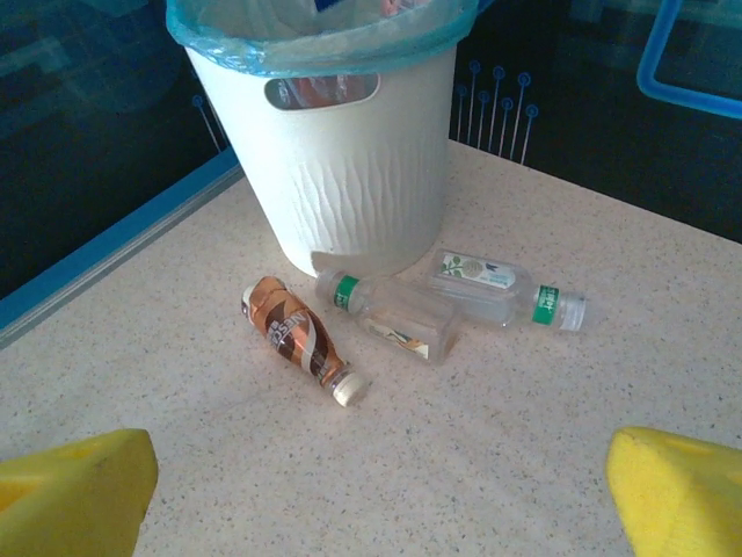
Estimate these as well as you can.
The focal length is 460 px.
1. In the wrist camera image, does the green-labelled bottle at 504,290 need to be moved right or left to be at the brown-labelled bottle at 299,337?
Left.
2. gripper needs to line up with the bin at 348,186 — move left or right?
Left.
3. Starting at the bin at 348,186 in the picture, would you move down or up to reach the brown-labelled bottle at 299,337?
Down.
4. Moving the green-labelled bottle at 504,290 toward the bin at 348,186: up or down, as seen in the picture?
Up.
